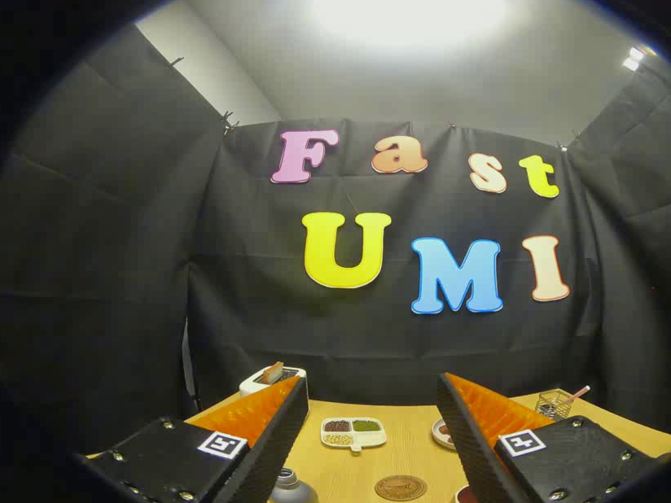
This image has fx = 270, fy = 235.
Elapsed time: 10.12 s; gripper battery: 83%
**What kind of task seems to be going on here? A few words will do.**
Possibly tabletop food handling

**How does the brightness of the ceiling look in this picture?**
The ceiling is brightly lit, with a washed-out glare near the top of the picture.

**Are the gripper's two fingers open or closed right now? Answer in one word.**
Open

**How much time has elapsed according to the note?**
The note gives an elapsed time of 10.12 s.

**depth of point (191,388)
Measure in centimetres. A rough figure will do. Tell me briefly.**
Maybe 85 cm.

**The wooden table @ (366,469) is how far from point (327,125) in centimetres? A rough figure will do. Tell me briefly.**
approx 141 cm

